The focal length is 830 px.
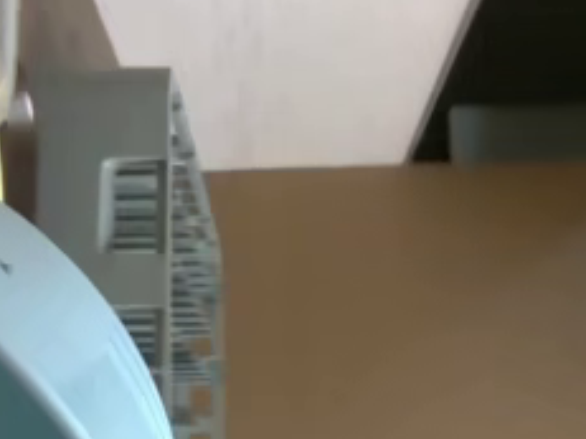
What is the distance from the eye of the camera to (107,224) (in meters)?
0.504

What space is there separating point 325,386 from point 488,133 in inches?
17.05

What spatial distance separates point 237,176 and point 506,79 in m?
0.380

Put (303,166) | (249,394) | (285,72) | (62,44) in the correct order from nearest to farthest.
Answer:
(62,44) < (285,72) < (249,394) < (303,166)

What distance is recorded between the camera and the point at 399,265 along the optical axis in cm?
118.6

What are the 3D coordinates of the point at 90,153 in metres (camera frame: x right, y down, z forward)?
(-0.129, -0.042, 0.517)

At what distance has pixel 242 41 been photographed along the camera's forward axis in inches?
35.39

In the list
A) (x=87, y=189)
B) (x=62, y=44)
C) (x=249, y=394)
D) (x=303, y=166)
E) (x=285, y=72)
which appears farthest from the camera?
(x=303, y=166)

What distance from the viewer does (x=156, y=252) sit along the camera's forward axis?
0.502m

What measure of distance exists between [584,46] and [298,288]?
1.555 feet

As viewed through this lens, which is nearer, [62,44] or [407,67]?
[62,44]

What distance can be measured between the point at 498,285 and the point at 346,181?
10.04 inches

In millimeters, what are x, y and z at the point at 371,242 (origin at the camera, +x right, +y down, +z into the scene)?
(106, 35, 1193)

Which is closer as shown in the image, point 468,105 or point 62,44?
point 62,44

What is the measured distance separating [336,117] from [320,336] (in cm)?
29.7

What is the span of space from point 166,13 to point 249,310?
47.5cm

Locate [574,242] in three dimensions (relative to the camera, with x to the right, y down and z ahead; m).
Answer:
(0.382, 0.036, 1.202)

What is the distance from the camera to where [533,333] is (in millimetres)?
1165

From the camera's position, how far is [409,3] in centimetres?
87.2

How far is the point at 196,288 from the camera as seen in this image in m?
0.907

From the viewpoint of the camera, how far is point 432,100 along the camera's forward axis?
44.22 inches

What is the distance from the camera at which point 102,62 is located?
80.9cm

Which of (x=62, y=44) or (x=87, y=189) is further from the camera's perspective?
(x=62, y=44)
